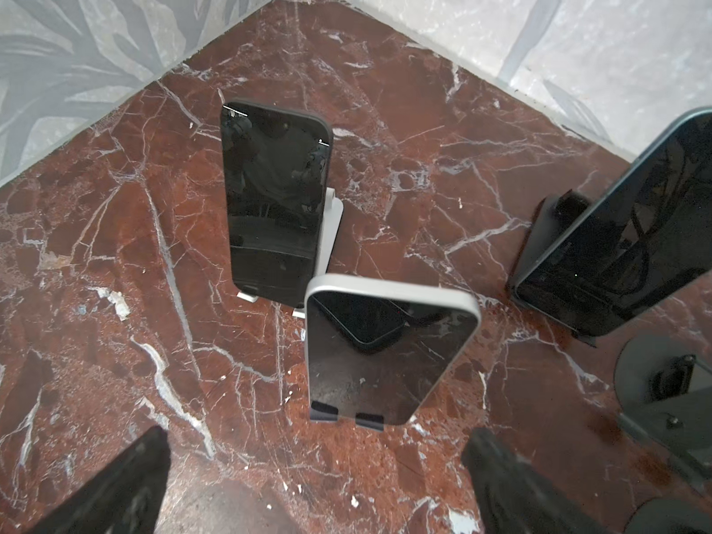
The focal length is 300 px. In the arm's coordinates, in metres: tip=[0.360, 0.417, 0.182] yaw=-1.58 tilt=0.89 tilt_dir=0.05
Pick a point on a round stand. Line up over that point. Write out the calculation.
Round stand: pixel (664, 516)
Spot straight below the gripper: (326, 424)
Offset right in the picture ≈ 0.241 m
Offset up in the picture ≈ -0.056 m
Picture right, in the arm's axes = (cos(yaw), sin(yaw)) = (cos(-1.58), sin(-1.58)) = (-0.009, -1.000)
Picture up, in the arm's axes = (-sin(yaw), cos(yaw)) = (1.000, -0.009)
Move = offset right × picture right + offset up × picture up = 0.241 × (-0.009, -1.000) + (-0.056) × (1.000, -0.009) = (-0.058, -0.240) m
New position = tip + move = (0.360, 0.417) + (-0.058, -0.240) = (0.302, 0.177) m
Length of the move = √((-0.058)² + (-0.240)²) = 0.247 m
Lined up already (within 0.02 m)? 0.247 ≥ 0.02, so no
